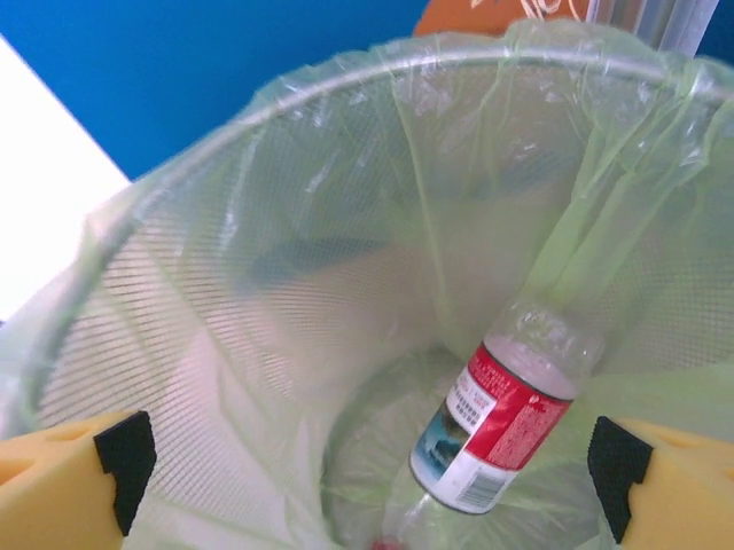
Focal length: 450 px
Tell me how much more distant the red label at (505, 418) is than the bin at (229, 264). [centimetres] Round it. 3 cm
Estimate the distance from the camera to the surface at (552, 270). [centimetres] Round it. 24 cm
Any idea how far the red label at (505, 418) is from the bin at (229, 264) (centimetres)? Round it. 16 cm
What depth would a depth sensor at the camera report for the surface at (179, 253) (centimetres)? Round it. 18 cm
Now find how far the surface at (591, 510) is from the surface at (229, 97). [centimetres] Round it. 36 cm
